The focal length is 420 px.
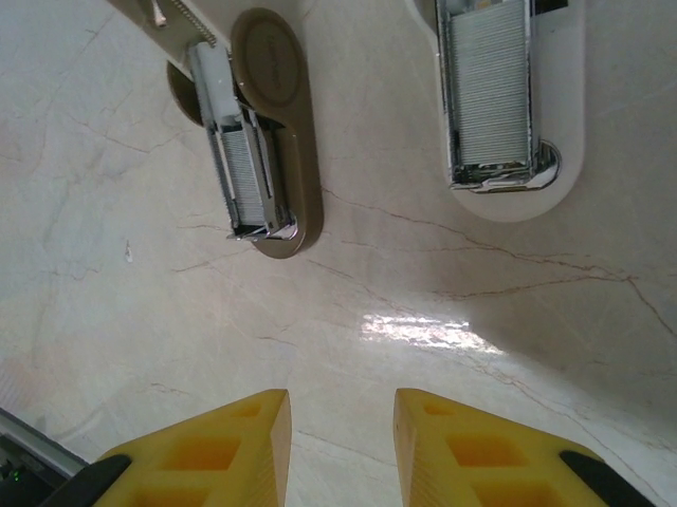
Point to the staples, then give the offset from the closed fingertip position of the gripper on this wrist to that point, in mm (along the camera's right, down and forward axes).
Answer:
(489, 90), offset (26, -64, -20)

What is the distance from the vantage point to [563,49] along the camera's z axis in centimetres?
7.3

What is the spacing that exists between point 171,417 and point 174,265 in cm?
9.1

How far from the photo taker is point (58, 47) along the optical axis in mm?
181

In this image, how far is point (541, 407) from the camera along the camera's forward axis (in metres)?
0.103

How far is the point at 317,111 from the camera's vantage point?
11.6cm

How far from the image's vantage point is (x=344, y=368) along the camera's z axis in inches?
5.39

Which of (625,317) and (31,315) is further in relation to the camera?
(31,315)

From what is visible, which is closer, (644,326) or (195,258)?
(644,326)

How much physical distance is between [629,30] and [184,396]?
8.28 inches

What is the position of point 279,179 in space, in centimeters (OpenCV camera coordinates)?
(-1.5, -2.1, 11.5)

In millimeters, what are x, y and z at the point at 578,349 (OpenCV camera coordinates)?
(56, 22, 94)

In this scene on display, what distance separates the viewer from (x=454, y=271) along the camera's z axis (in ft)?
0.349

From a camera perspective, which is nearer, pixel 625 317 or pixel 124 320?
pixel 625 317

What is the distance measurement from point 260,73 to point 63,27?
13.2cm

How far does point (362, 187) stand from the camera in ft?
0.376

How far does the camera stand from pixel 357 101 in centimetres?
10.8

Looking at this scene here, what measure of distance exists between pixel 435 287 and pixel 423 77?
0.053m

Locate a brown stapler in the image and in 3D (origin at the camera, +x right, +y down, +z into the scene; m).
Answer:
(264, 127), at (-0.018, -0.034, 0.109)
